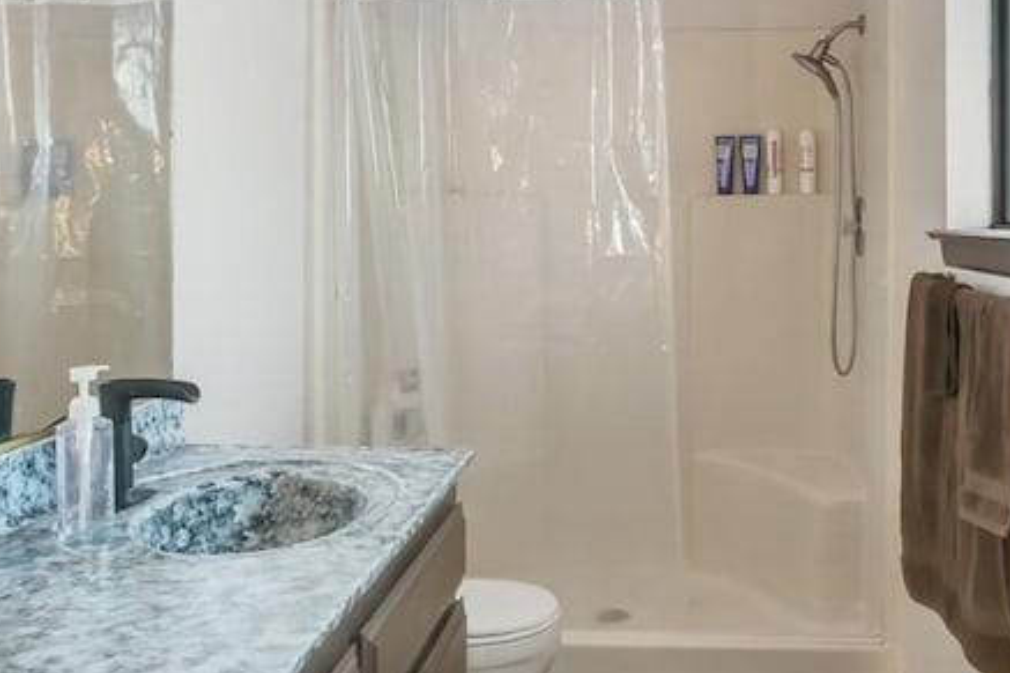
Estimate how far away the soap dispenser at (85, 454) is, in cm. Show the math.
Edge pixels: (83, 365), (86, 542)
Real size ~ 24.4 cm
Size in pixels = sqrt((86 - 83)**2 + (542 - 365)**2) = 177 px
Focal length ~ 970 px
Distance = focal length * real size / size in pixels = 970 * 24.4 / 177 = 133.7 cm
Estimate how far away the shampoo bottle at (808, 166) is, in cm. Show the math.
Edge pixels: (807, 129), (807, 194)
Real size ~ 21.1 cm
Size in pixels = 194 - 129 = 65 px
Distance = focal length * real size / size in pixels = 970 * 21.1 / 65 = 314.9 cm
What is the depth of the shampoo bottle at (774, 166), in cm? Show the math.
Edge pixels: (773, 128), (775, 195)
Real size ~ 22.0 cm
Size in pixels = sqrt((775 - 773)**2 + (195 - 128)**2) = 67 px
Distance = focal length * real size / size in pixels = 970 * 22.0 / 67 = 318.5 cm
